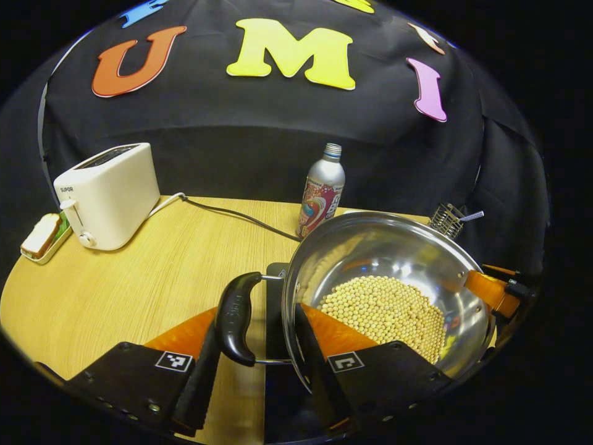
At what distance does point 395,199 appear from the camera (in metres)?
0.635

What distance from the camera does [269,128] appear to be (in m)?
0.446

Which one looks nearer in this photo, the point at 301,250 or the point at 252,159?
the point at 301,250

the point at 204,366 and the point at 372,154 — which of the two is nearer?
the point at 204,366

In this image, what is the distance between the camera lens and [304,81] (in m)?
0.388

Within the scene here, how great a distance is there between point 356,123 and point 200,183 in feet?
1.570

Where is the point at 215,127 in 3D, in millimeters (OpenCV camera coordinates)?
(-190, -271, 409)

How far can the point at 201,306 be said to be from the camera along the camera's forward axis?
19.2 cm

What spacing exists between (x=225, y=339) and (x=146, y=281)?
0.620 ft

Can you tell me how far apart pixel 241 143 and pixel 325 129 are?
228 millimetres

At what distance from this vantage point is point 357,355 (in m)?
0.071

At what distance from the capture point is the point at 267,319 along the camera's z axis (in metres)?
0.192

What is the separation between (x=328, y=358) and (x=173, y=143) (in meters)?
0.551

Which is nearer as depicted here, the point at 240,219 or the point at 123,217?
the point at 123,217

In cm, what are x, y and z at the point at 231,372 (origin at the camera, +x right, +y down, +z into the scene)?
(-5.5, 16.5, 13.0)

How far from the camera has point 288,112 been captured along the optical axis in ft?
1.417

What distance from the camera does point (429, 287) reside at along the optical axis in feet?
0.717

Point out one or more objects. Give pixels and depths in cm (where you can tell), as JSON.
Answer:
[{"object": "sandwich", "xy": [42, 236]}, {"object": "pale wooden table", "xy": [132, 278], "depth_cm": 19.1}, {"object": "metal bottle", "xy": [322, 191], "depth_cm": 26.9}, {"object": "white toaster", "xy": [107, 194], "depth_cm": 17.6}]
